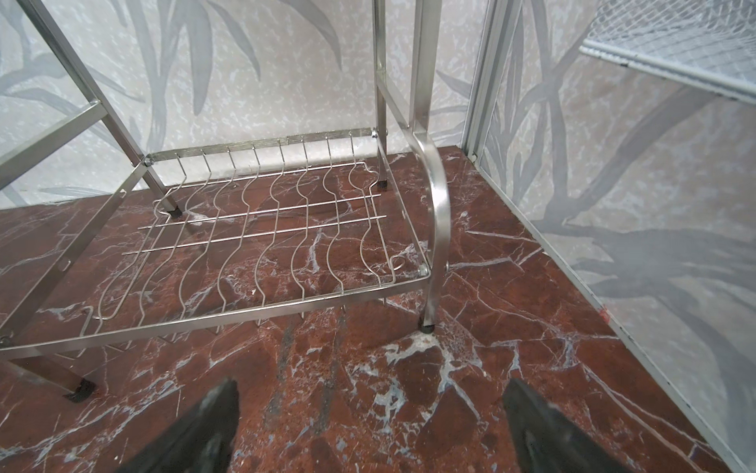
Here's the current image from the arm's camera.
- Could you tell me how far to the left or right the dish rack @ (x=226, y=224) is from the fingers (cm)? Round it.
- From here, 20 cm left.
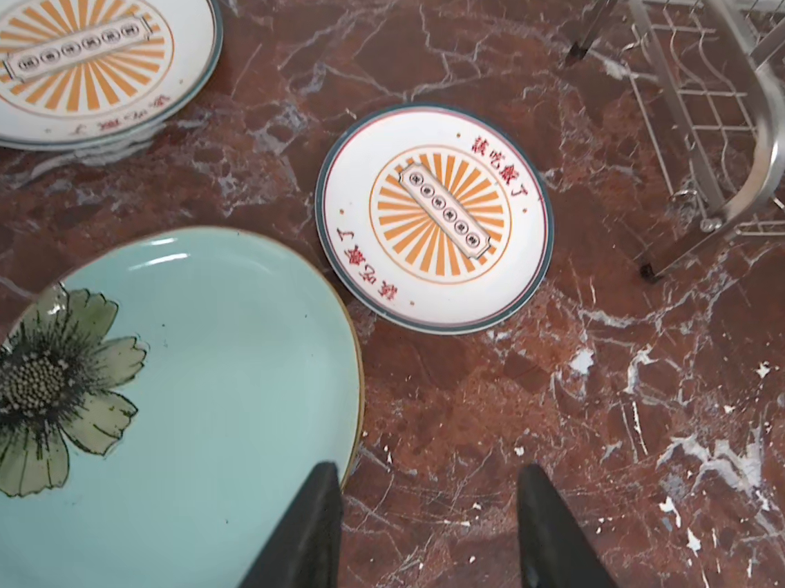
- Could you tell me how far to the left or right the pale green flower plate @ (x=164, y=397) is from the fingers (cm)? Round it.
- From here, 16 cm left.
